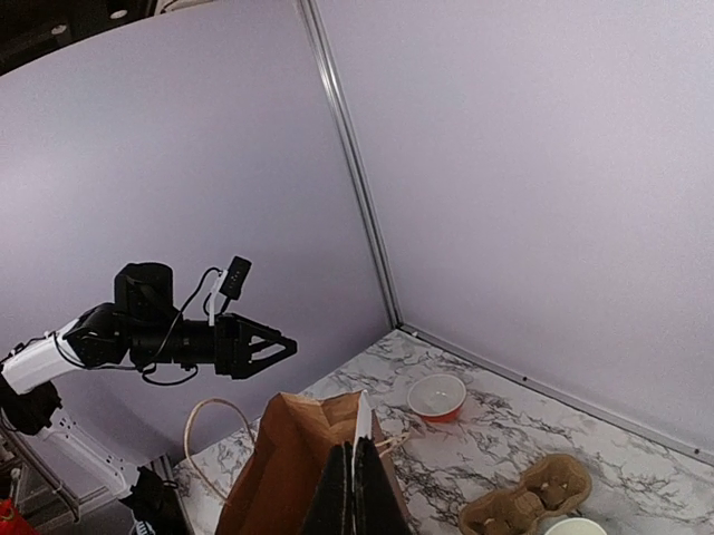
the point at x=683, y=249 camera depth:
15.3 inches.
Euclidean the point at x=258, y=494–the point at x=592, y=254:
22.9 inches.
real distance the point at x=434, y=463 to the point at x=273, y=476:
13.9 inches.
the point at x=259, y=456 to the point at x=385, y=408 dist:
18.1 inches.
